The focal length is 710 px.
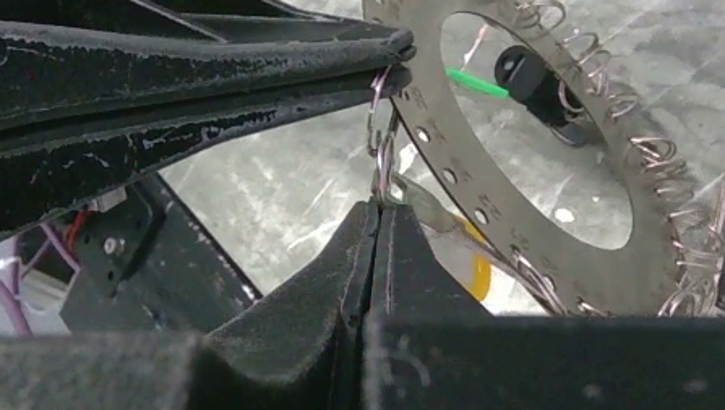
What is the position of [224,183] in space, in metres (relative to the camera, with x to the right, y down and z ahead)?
(-0.083, -0.014, 0.435)

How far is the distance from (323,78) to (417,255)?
4.7cm

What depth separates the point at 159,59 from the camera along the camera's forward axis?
13.0cm

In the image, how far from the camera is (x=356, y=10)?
0.39 m

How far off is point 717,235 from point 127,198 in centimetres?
36.4

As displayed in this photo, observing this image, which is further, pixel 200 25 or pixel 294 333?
pixel 200 25

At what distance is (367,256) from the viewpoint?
0.11 m

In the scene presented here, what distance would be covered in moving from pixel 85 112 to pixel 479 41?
23.3 centimetres

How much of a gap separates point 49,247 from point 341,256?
0.48 m

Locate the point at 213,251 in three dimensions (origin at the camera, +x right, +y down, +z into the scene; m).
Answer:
(-0.088, 0.027, 0.431)

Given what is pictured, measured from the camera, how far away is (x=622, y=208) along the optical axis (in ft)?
0.92

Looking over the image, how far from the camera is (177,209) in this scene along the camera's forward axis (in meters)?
0.46

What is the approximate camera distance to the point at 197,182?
452mm

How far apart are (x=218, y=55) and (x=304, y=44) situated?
1.7 centimetres

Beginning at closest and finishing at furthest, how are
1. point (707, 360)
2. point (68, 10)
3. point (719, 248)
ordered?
1. point (707, 360)
2. point (68, 10)
3. point (719, 248)

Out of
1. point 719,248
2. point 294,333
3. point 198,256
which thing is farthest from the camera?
point 198,256

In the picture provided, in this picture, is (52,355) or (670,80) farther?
(670,80)

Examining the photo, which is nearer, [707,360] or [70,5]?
[707,360]

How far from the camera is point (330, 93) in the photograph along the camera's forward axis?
0.14m

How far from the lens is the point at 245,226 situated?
1.373 feet

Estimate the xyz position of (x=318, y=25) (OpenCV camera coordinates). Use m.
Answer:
(-0.010, -0.040, 0.153)

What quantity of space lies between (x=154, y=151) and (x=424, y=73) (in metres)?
0.07

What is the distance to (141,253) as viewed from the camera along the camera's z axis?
0.47m
